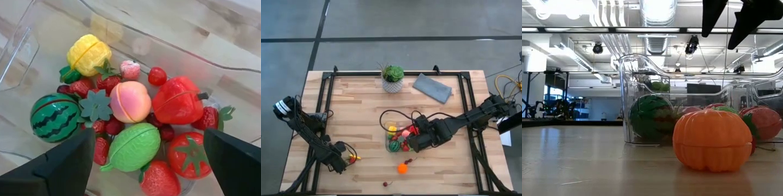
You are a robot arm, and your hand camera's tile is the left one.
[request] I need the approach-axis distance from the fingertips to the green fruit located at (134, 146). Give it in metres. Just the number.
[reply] 0.098
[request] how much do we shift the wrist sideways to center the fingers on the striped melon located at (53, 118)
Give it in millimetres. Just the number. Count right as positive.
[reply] -106
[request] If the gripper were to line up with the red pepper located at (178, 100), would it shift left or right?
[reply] right
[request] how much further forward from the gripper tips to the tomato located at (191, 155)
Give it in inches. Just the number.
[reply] 3.3
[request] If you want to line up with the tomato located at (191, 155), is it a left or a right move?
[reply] right
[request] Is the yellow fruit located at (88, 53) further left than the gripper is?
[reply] Yep.
